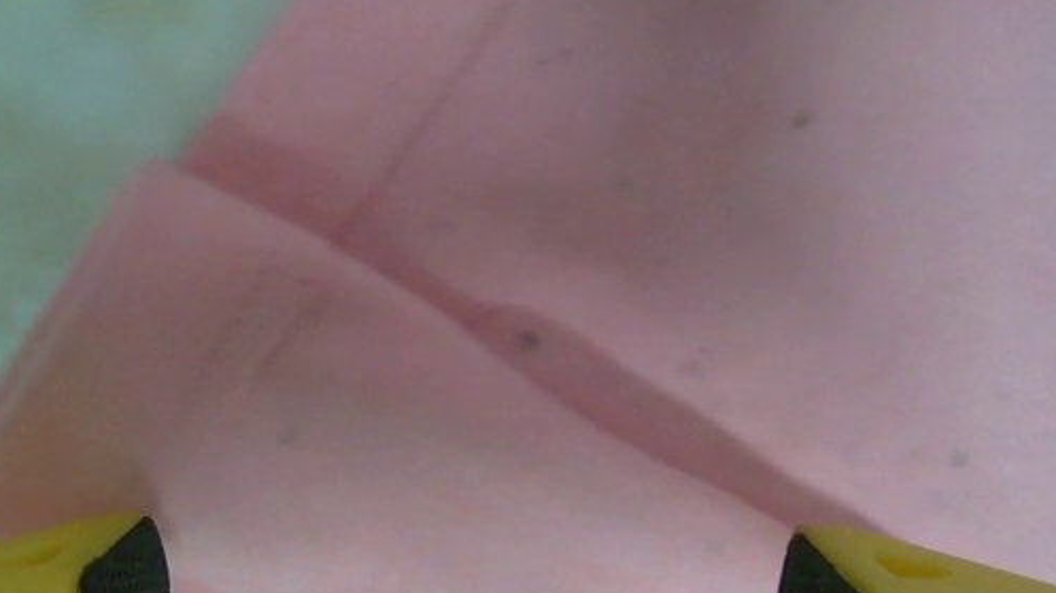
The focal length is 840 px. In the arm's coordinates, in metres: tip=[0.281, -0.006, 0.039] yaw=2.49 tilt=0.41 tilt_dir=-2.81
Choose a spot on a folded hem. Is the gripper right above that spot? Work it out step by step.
Folded hem: pixel (502, 334)
Spot straight below the gripper: (427, 470)
Error right in the picture ≈ 0.010 m
Error up in the picture ≈ 0.019 m
Picture right, in the arm's axes = (cos(yaw), sin(yaw)) = (cos(2.49), sin(2.49)) = (-0.795, 0.606)
Picture up, in the arm's axes = (-sin(yaw), cos(yaw)) = (-0.606, -0.795)
Move = error right × picture right + error up × picture up = 0.010 × (-0.795, 0.606) + 0.019 × (-0.606, -0.795) = (-0.019, -0.009) m
Goal = tip + move = (0.281, -0.006) + (-0.019, -0.009) = (0.262, -0.015) m
Length of the move = √((-0.019)² + (-0.009)²) = 0.021 m
Lined up (within 0.02 m)? 0.021 ≥ 0.02, so no
